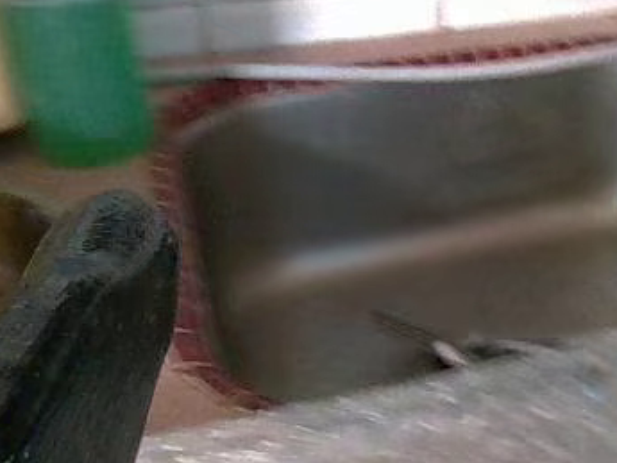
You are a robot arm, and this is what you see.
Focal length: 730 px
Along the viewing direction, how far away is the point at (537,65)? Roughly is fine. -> 50 cm.
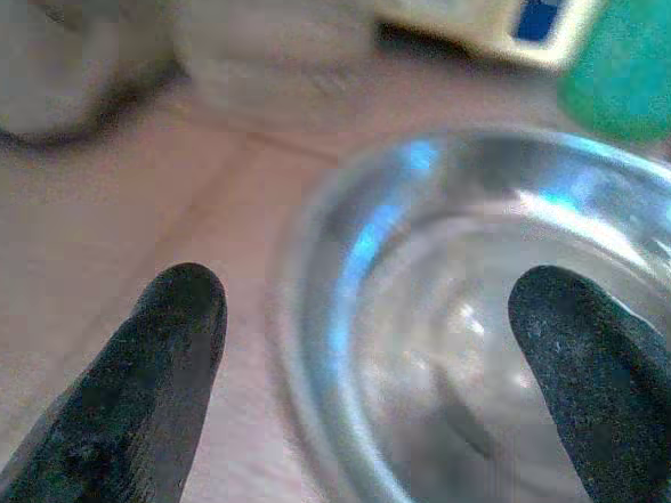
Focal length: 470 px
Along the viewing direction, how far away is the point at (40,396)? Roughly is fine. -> 12 cm.
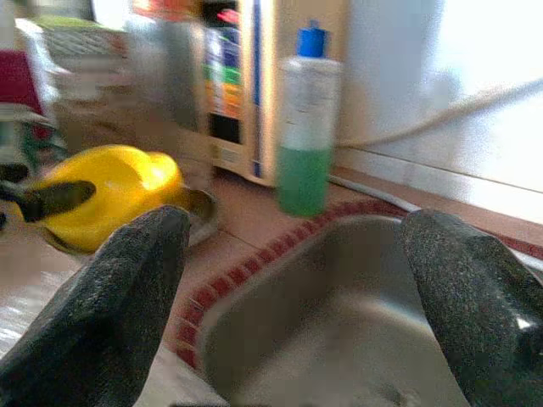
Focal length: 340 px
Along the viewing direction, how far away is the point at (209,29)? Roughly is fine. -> 40 cm.
